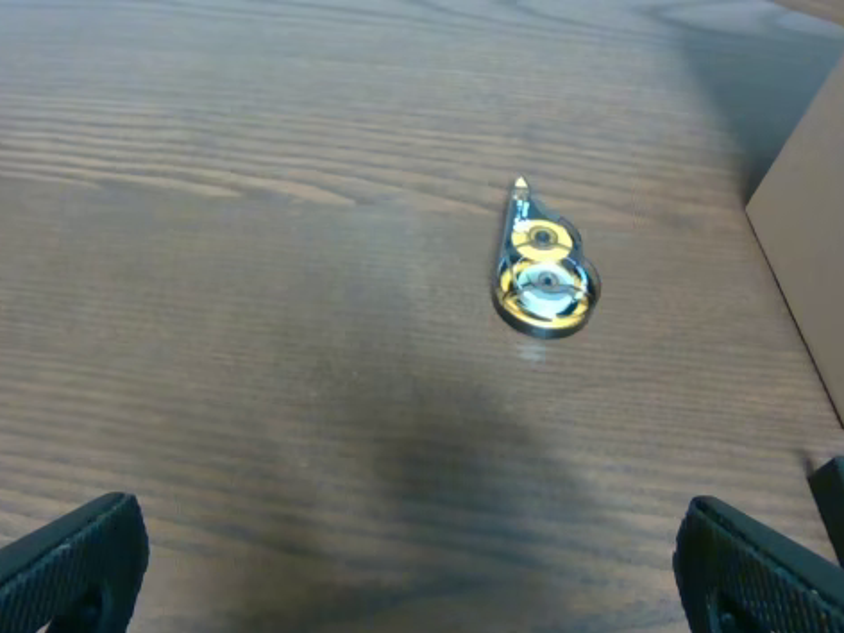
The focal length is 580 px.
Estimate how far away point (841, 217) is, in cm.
23.6
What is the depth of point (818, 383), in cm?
24.5
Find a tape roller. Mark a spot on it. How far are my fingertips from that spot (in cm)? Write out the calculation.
Where the fingertips would meet: pixel (401, 528), depth: about 9.5 cm
Tape roller: pixel (548, 283), depth: about 25.8 cm
Forward = object depth - fingertip depth = 25.8 - 9.5 = 16.3 cm
Right of the fingertips: about 6.3 cm
Down from the fingertips: about -5.1 cm
Total distance = sqrt(forward^2 + right^2 + down^2) = sqrt(16.3^2 + 6.3^2 + (-5.1)^2) = 18.2 cm
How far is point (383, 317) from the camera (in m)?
0.259
